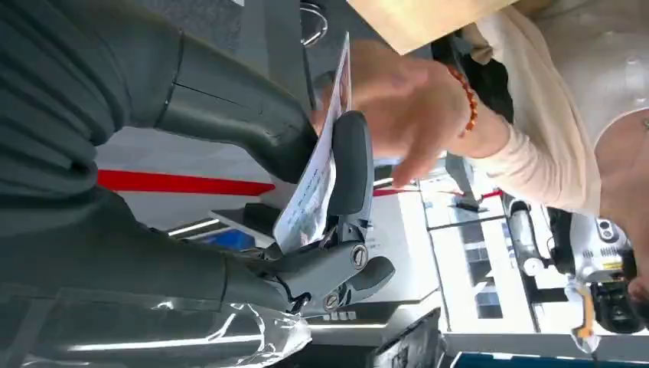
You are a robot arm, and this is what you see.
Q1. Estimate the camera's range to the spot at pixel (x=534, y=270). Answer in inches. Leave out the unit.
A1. 62.7

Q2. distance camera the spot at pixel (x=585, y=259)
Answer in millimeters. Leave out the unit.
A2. 1448

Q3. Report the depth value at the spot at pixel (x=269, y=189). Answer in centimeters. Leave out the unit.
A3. 114.0

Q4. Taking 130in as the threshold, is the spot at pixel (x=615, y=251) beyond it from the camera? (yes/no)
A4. No.

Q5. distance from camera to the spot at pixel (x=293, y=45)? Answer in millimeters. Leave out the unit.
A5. 1258

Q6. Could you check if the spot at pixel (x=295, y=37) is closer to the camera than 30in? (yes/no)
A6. No.

